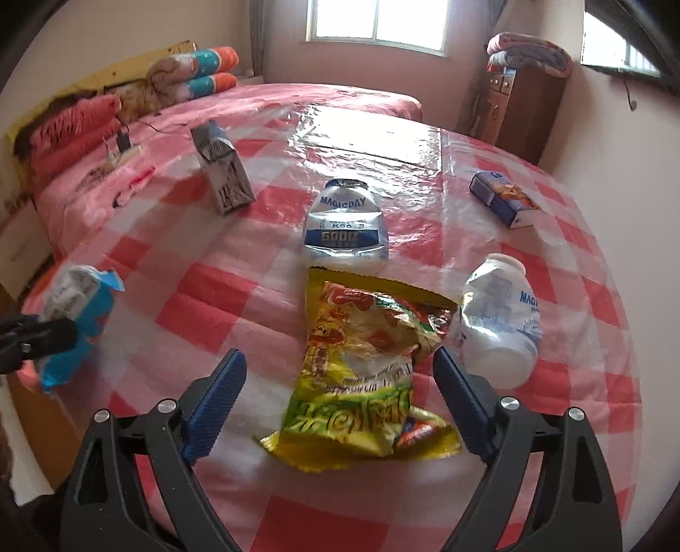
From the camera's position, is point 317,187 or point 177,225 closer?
point 177,225

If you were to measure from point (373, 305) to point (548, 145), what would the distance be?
165.1cm

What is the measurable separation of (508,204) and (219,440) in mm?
295

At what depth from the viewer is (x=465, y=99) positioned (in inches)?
70.07

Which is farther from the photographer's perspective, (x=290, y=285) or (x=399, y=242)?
(x=399, y=242)

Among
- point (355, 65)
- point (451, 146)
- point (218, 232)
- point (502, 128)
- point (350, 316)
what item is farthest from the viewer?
point (355, 65)

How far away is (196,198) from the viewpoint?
22.3cm

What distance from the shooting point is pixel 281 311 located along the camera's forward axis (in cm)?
15.1

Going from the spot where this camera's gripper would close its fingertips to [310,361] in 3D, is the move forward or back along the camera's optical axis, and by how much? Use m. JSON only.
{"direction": "back", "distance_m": 0.020}

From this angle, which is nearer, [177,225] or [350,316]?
[350,316]

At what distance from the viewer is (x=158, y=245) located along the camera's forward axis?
7.10 inches

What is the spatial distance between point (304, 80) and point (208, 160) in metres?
2.88

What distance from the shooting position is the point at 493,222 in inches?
8.84

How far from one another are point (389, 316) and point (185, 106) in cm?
172.6

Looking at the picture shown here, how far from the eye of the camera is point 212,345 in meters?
0.13

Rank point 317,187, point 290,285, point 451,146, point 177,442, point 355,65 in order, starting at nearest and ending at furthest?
point 177,442 → point 290,285 → point 317,187 → point 451,146 → point 355,65

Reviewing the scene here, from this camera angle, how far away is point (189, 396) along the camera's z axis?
7.1cm

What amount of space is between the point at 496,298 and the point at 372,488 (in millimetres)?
128

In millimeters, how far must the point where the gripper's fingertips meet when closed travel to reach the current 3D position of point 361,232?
78

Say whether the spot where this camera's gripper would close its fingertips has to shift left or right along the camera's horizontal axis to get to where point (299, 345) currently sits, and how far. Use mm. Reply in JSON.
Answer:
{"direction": "left", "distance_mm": 24}

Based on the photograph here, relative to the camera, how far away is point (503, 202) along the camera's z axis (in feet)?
0.72

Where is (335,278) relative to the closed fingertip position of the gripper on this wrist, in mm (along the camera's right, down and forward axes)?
(-5, -38, 7)

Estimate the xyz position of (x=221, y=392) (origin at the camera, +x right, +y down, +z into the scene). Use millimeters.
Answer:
(-44, 41, 82)

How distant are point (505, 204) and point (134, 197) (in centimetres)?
41.6

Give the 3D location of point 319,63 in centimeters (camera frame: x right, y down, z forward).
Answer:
(-23.1, -223.6, 199.8)

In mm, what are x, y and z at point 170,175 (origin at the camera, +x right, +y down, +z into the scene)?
(-215, -133, 256)

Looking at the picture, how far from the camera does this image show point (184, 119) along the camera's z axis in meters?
0.85
